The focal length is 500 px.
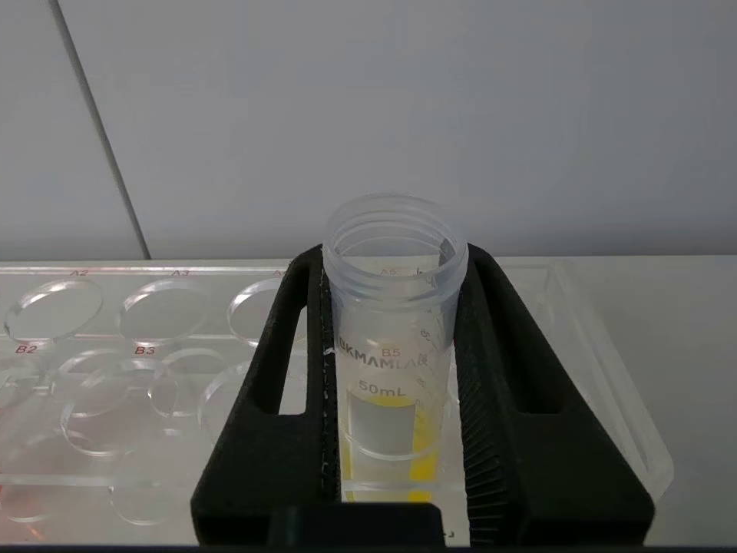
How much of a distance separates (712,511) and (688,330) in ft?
0.318

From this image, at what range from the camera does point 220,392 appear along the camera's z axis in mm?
210

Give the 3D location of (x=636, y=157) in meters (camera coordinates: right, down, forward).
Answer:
(0.145, -0.065, 0.275)

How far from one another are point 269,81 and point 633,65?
17.6 cm

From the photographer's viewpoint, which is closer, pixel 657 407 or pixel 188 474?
pixel 188 474

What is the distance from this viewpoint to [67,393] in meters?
0.206

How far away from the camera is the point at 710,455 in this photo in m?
0.198

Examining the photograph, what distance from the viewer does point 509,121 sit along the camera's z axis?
0.261m

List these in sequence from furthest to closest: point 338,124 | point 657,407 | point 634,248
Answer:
point 634,248
point 338,124
point 657,407

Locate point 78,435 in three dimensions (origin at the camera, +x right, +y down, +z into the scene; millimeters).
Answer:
(-113, 62, 189)

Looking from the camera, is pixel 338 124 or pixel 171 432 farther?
pixel 338 124

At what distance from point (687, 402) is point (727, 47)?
167 millimetres

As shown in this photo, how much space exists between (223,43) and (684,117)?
0.768 ft

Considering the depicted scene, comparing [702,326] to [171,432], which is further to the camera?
[702,326]

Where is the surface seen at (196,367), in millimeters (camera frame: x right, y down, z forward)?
(-76, 40, 216)

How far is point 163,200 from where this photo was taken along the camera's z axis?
283 millimetres

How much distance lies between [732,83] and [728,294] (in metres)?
0.107

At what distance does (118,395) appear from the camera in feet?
0.672

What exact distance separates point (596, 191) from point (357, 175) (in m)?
0.136

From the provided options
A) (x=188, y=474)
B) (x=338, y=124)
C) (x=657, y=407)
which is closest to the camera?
(x=188, y=474)

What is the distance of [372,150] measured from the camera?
26.8 cm

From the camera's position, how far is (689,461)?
0.196m

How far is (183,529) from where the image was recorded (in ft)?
0.555
